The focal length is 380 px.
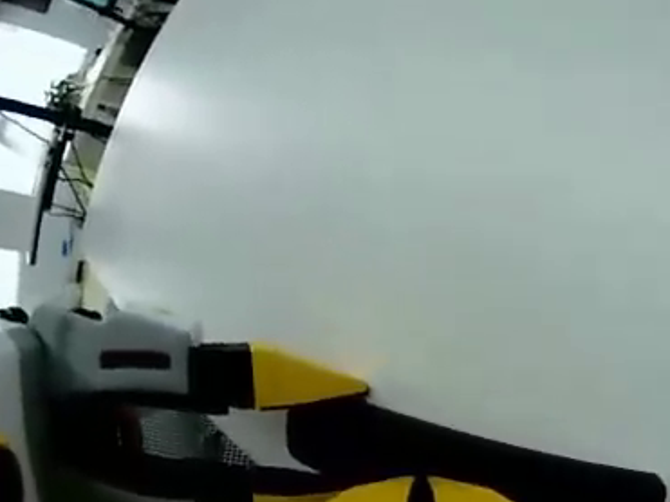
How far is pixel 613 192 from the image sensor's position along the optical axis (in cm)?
10.7

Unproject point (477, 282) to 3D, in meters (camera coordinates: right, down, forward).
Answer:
(0.053, 0.011, 0.135)

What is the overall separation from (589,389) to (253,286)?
182mm

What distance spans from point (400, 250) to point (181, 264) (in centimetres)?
20.4

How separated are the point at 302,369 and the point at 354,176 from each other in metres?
0.098

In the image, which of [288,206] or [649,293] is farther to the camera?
[288,206]

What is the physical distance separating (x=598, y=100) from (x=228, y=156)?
243 mm

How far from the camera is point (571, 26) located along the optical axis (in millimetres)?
127

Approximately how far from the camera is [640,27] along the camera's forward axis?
4.16 inches

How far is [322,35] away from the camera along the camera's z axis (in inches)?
9.47

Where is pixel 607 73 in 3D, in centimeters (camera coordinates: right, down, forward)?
(10.3, -7.9, 11.4)

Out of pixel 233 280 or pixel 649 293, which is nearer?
pixel 649 293

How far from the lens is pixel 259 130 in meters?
0.257

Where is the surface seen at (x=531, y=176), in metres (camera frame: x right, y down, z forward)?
(0.072, -0.031, 0.129)

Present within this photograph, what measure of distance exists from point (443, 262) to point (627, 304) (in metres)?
0.072

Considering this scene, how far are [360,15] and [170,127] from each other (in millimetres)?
262

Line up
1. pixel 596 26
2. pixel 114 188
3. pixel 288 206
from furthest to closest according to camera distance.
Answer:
pixel 114 188 > pixel 288 206 > pixel 596 26

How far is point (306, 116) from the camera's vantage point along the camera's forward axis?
0.225m

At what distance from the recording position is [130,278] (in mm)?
380

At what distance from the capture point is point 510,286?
12.6 cm

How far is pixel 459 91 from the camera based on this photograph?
15.8 cm

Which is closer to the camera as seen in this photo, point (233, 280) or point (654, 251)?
point (654, 251)

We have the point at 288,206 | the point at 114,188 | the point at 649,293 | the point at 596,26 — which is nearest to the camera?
the point at 649,293
